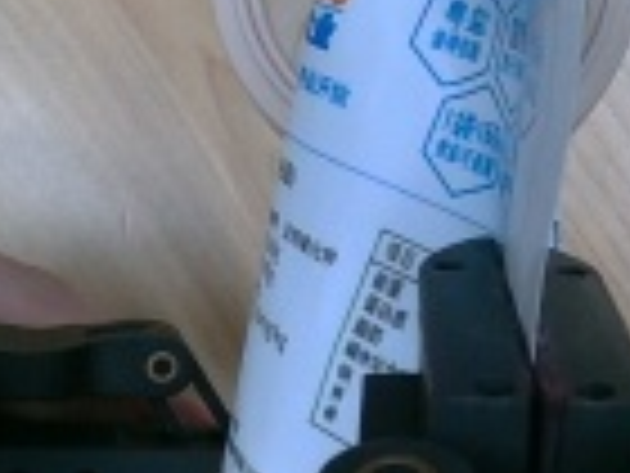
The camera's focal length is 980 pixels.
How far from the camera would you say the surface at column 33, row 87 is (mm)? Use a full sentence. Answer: Looking through the camera, the surface at column 33, row 87 is about 284 millimeters away.
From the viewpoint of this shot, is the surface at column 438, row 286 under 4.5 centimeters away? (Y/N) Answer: N
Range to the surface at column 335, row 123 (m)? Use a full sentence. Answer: The surface at column 335, row 123 appears at a camera distance of 0.136 meters.
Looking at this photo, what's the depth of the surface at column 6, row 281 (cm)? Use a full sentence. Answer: The surface at column 6, row 281 lies at roughly 18.7 centimeters from the camera.
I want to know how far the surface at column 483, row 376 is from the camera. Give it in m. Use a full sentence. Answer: Along the camera's viewing axis, the surface at column 483, row 376 is 0.083 meters out.
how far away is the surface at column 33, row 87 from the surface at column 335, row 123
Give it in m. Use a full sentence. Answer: The Euclidean distance from the surface at column 335, row 123 to the surface at column 33, row 87 measures 0.171 meters.
